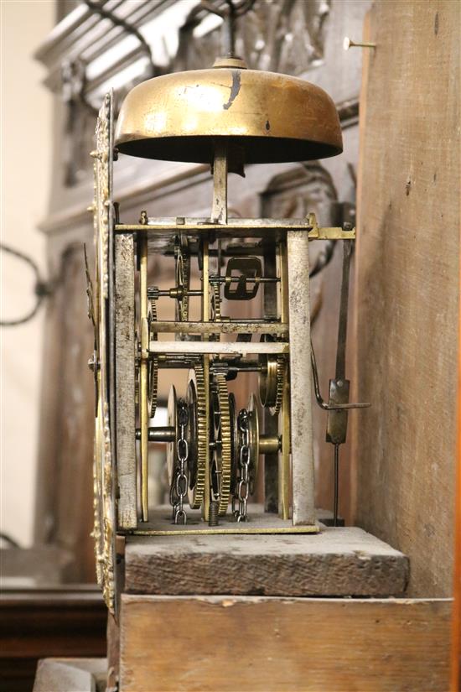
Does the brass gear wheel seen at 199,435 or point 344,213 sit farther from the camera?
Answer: point 344,213
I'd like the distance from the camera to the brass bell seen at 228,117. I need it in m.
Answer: roughly 0.895 m
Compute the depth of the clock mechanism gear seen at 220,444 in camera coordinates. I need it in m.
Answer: roughly 0.923 m
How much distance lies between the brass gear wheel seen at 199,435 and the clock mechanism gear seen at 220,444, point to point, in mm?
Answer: roughly 17 mm
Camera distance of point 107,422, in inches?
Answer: roughly 33.7 in
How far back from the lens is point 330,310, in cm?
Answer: roughly 119.4 cm
